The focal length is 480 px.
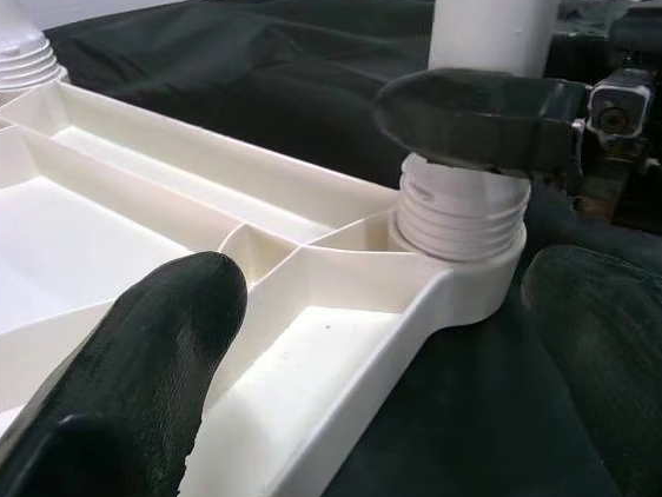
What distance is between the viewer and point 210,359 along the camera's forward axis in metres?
0.09

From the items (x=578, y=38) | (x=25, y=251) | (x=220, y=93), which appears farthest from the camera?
(x=220, y=93)

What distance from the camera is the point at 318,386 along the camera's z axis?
0.502ft

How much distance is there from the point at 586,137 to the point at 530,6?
39mm

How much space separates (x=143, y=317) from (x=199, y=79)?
31.1cm

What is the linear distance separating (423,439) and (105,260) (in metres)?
0.15

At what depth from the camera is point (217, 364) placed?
92 mm

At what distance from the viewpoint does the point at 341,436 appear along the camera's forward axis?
0.13 metres

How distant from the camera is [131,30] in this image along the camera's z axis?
399 mm

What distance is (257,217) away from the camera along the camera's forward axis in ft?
0.71

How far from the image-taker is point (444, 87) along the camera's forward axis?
0.396ft

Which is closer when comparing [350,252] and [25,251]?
[350,252]

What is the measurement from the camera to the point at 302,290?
169 millimetres

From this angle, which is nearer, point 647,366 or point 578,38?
point 647,366

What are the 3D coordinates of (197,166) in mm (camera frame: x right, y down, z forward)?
(-67, -41, 240)

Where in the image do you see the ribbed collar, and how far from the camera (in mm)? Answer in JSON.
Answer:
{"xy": [458, 207], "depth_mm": 144}

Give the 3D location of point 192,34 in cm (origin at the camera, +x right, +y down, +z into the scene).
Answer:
(-11.6, -17.9, 40.0)

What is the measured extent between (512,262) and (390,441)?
72mm
